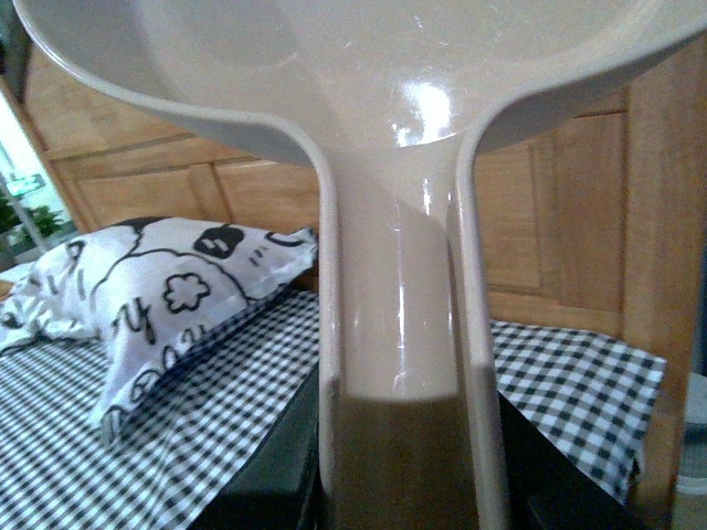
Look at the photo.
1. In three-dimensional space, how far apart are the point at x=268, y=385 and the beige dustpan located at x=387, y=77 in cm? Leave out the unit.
50.8
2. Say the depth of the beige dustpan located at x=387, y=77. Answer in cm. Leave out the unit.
15.8
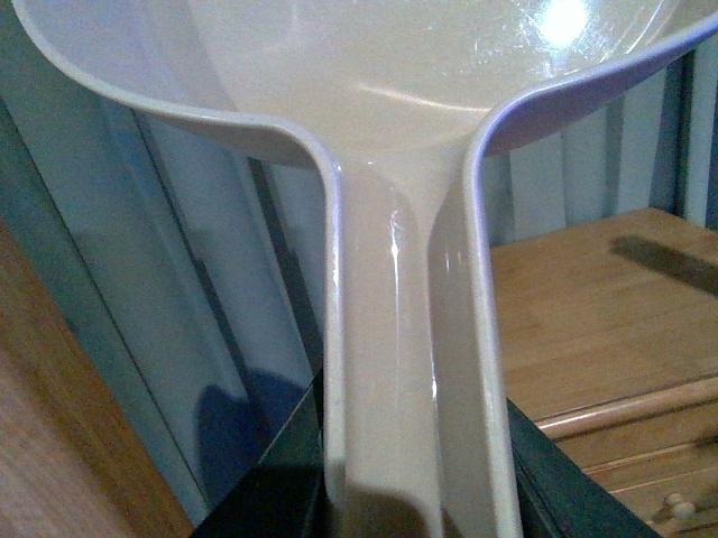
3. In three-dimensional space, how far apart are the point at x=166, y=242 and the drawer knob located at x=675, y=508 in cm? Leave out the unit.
74.3
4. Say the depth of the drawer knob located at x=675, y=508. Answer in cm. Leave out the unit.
48.7
